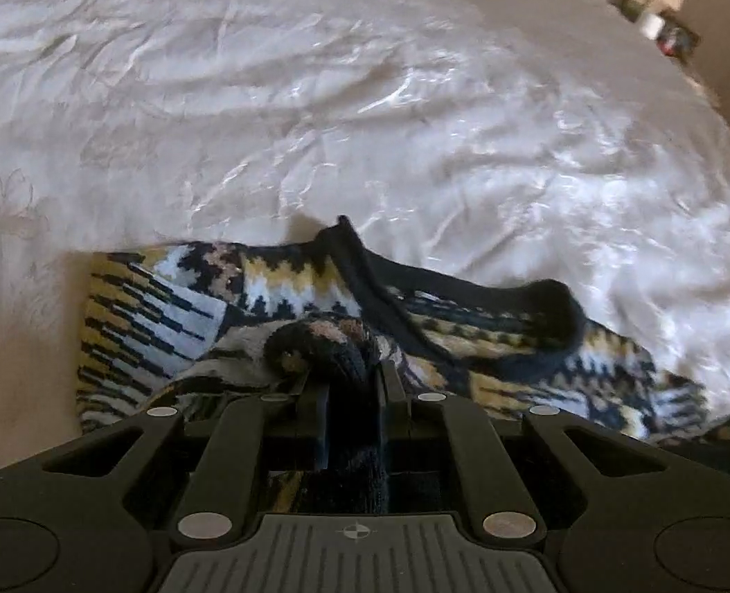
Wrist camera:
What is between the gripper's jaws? The gripper has a bunched-up fold of a patterned knit garment between its jaws.
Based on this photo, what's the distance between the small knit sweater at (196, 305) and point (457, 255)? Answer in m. 0.195
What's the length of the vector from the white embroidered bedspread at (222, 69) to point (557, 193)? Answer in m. 0.334
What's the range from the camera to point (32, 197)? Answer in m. 0.261
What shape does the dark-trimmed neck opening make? It makes a wide, uneven loop that curves round at its right end.
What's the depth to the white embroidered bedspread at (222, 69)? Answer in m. 0.409
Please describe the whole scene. A knit garment with a black, yellow and pale grey pattern lies on a shiny, wrinkled, light-coloured cover. A dark gripper reaches in from the bottom of the photo and meets the cloth. A few small, blurry items can be seen in the top right corner.
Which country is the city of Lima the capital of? Lima is the capital of Peru.
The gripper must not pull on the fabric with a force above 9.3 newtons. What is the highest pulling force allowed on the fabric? The highest pulling force allowed is 9.3 newtons.
